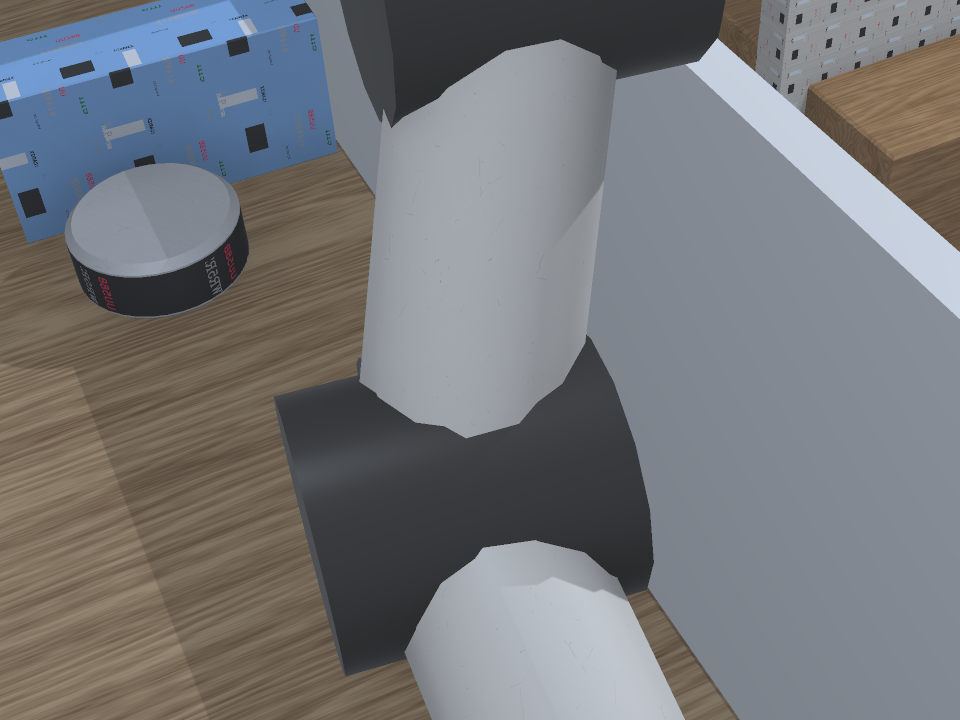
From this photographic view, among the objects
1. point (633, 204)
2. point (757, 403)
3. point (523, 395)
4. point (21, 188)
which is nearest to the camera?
point (523, 395)

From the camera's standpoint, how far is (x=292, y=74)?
731 mm

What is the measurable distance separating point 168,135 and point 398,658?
0.493 m

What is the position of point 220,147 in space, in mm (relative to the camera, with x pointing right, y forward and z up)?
(-135, 742, 111)

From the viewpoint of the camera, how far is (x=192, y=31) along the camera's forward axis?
2.337ft

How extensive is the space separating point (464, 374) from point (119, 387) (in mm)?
417

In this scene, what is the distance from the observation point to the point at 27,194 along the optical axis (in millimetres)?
715

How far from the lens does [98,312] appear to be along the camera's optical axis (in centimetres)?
69.4

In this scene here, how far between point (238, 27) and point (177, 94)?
0.149 ft

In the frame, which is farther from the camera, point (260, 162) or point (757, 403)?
point (260, 162)

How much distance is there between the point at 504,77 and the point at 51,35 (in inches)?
20.39

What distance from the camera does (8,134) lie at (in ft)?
2.261

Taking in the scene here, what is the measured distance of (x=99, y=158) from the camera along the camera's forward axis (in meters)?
0.718

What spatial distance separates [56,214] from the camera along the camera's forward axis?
72.9 centimetres

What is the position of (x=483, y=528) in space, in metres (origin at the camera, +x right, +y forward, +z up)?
(0.001, 0.272, -0.032)

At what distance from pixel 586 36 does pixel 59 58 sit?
50.1cm

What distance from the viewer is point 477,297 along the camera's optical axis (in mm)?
269

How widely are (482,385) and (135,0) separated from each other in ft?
2.309

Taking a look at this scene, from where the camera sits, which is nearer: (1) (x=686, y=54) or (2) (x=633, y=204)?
(1) (x=686, y=54)

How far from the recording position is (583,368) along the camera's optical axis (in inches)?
11.18

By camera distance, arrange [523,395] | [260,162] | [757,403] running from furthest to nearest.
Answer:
1. [260,162]
2. [757,403]
3. [523,395]

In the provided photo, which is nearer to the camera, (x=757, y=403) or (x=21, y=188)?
(x=757, y=403)

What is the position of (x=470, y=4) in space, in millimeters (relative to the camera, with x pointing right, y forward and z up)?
(-2, 253, 63)
